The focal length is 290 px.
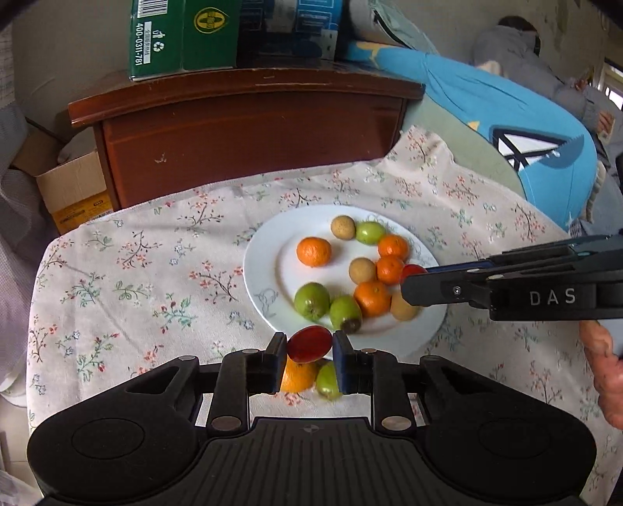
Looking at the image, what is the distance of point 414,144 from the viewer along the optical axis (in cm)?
40.4

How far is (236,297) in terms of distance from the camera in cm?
25.5

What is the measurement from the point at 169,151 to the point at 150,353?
0.225 m

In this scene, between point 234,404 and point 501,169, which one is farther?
point 501,169

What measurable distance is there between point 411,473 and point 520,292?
8.5 cm

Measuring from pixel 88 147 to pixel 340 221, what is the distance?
0.521 m

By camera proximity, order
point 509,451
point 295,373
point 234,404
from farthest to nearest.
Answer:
point 295,373, point 234,404, point 509,451

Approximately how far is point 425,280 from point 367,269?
116 mm

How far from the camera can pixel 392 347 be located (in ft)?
0.741

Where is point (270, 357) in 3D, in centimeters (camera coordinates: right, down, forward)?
(-1.7, 3.5, 11.0)

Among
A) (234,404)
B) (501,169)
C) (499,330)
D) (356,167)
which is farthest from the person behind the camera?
(356,167)

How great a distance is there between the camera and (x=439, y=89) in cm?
36.1

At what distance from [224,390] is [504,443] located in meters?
0.076

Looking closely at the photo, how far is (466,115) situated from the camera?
13.41 inches

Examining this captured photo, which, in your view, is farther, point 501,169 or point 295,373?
point 501,169

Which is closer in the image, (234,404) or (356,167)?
(234,404)

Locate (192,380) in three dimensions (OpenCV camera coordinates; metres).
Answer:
(-0.040, 0.037, 0.086)

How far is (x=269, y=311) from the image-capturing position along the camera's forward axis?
0.235 m

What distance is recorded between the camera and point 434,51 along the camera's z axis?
42.2 centimetres

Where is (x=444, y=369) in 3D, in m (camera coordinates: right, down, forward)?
(0.044, 0.034, 0.086)

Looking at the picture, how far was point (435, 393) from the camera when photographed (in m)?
0.073

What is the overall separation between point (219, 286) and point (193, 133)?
0.182 meters

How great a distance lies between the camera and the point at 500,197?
1.089ft
